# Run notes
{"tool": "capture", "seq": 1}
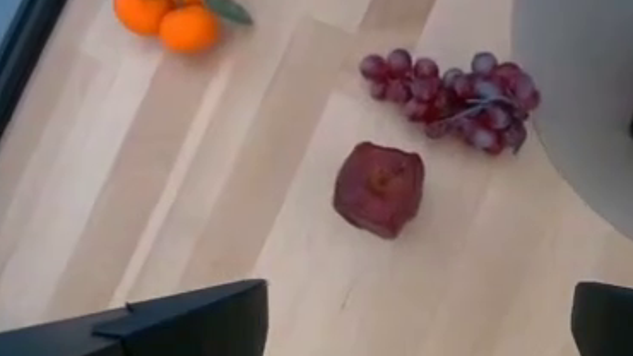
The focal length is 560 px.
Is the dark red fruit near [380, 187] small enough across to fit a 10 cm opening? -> yes
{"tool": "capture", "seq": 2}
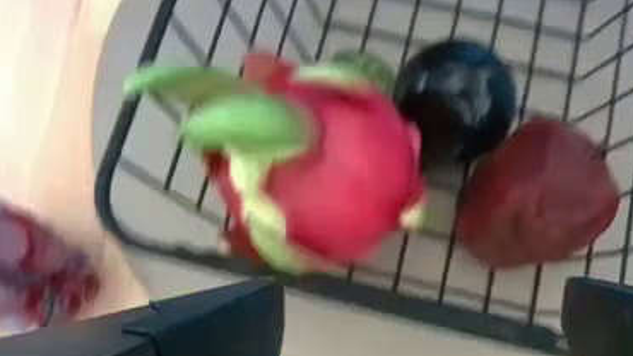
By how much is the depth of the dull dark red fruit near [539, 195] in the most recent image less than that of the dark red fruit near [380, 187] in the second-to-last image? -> 9.6 cm
